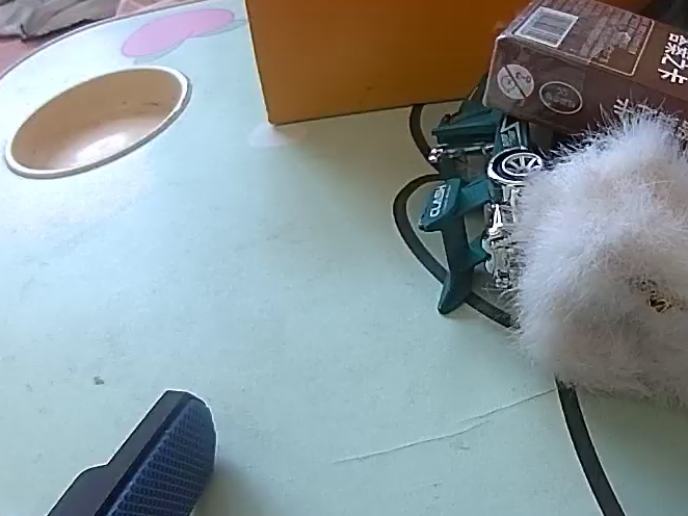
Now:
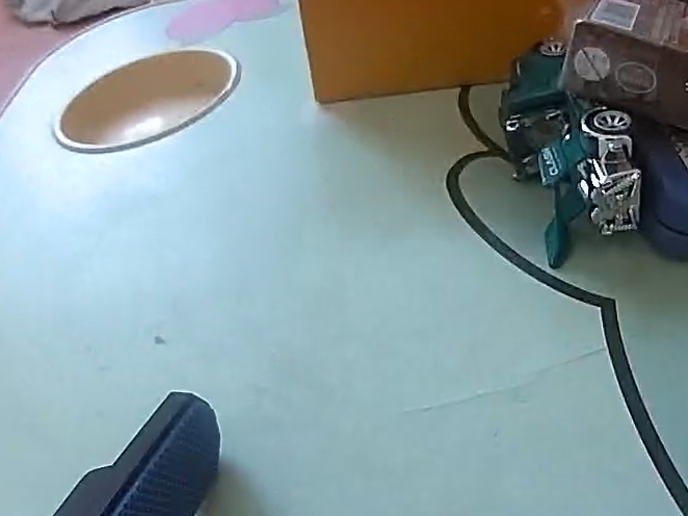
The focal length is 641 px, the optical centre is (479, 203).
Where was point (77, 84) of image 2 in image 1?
[31, 105]
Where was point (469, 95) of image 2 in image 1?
[421, 114]
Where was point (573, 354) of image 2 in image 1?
[519, 397]
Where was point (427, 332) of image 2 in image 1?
[366, 374]
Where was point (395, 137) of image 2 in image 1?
[341, 162]
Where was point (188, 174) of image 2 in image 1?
[131, 203]
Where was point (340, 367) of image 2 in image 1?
[276, 412]
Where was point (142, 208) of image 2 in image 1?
[84, 240]
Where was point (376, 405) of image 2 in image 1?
[312, 453]
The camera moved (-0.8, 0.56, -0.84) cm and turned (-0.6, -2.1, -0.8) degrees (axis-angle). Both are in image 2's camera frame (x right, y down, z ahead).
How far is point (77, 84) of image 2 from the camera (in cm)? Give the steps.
Same point in image 1: (31, 105)
Lens distortion: too large to triangulate
Depth by eye ≈ 23.5 cm
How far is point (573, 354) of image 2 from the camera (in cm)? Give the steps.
Same point in image 1: (519, 397)
Lens distortion: small
Without the rotation = (519, 397) rotated by (0.6, 2.1, 0.8) degrees = (540, 391)
Parallax in y = 391 - 354 = 37 px
Pixels from centre = 391 - 203 = 188 px
Depth = (focal length * move down - pixels from centre * move ahead) / parallax = (641 * 0.56 - 188 * (-0.84)) / 37 = (358.96 - (-157.92)) / 37 = 516.88 / 37 = 14.0 cm
